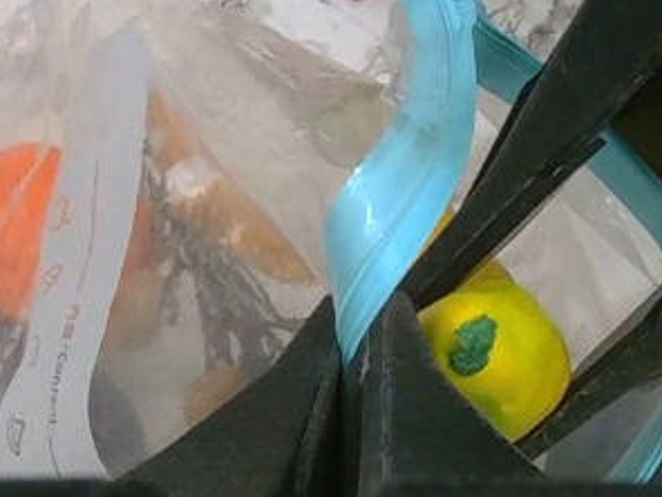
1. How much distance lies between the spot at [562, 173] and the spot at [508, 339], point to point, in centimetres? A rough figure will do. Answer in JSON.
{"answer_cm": 4}
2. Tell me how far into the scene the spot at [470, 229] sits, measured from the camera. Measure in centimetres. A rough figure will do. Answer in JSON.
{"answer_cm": 19}
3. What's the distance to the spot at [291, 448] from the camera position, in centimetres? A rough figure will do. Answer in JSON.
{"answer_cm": 9}
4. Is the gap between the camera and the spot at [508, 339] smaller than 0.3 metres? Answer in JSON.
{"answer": true}
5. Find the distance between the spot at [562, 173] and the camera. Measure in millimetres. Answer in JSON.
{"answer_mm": 191}
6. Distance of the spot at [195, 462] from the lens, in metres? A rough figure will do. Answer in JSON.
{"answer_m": 0.08}
